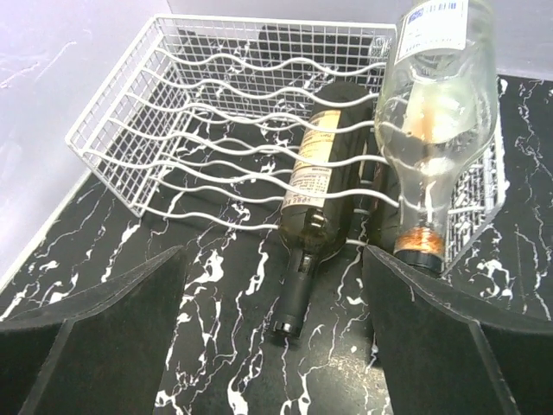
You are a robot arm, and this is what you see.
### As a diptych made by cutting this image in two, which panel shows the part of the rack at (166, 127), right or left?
left

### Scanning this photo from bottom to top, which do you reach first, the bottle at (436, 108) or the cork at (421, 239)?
the cork

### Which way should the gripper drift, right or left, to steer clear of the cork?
left

